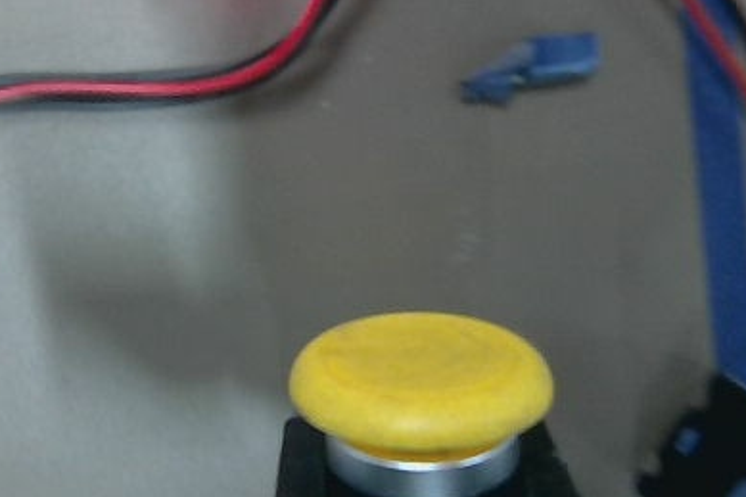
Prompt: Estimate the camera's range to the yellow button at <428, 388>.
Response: Close to 12.1 cm.

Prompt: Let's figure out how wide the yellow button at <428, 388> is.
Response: Best guess: 3.8 cm.

